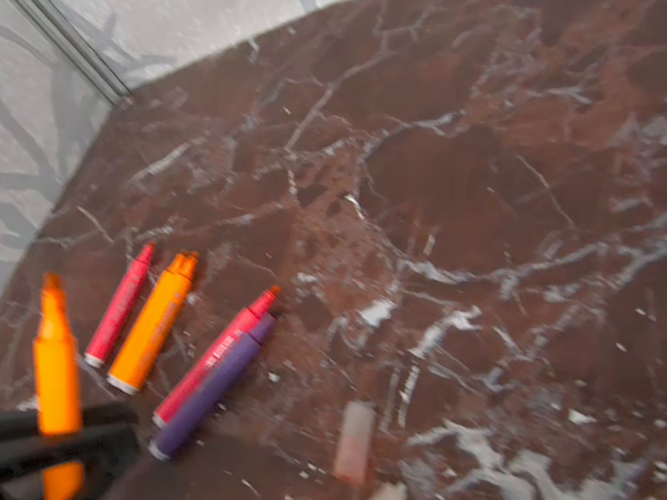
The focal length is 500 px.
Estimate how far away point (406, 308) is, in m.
0.297
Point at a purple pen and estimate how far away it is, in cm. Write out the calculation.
Pixel: (175, 434)
Edges: (155, 457), (274, 317)
Apparent span = √((274 − 155)² + (457 − 317)²) = 184 px
Actual span ≈ 11.7 cm
Distance from the camera = focal length × actual span / apparent span = 500 × 11.7 / 184 = 31.8 cm
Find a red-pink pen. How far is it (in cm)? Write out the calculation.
Pixel: (249, 317)
Edges: (155, 422), (277, 286)
Apparent span = √((277 − 155)² + (422 − 286)²) = 183 px
Actual span ≈ 12.2 cm
Distance from the camera = focal length × actual span / apparent span = 500 × 12.2 / 183 = 33.3 cm
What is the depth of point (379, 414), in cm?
27.2
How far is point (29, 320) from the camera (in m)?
0.565
